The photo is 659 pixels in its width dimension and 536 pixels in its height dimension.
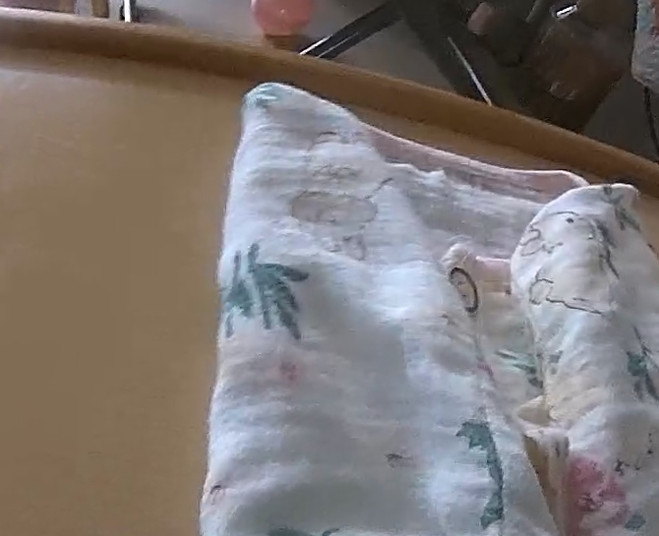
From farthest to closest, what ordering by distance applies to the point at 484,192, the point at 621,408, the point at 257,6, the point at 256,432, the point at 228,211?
the point at 257,6 > the point at 484,192 > the point at 228,211 > the point at 621,408 > the point at 256,432

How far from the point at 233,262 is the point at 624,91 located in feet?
3.793

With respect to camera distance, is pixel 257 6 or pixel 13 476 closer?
pixel 13 476

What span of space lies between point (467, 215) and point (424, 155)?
1.21 inches

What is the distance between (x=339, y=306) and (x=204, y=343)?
0.046 metres

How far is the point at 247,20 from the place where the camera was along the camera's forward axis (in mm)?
1158

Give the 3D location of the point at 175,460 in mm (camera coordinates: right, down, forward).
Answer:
(-40, 47, 179)

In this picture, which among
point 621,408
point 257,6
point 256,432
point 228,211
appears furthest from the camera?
point 257,6

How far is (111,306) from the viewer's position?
0.670 feet

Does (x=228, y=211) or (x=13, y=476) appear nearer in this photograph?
(x=13, y=476)

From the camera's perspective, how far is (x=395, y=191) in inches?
8.62

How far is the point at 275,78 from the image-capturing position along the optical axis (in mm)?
288

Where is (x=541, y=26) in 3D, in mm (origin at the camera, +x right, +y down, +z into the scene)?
(351, -436, 1207)

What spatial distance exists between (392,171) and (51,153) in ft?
0.374

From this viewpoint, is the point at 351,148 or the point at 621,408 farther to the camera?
the point at 351,148

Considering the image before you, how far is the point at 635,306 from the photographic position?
21.5cm

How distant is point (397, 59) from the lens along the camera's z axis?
1.192 meters

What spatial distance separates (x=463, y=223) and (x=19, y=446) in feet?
0.483

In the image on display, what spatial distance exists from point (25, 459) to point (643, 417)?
6.52 inches

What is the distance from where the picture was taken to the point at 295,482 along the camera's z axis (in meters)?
0.151

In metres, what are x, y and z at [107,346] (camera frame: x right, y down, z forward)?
(-0.061, 0.020, 0.196)

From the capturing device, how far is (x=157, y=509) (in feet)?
0.554

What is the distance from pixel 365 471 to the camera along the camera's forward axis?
0.511ft
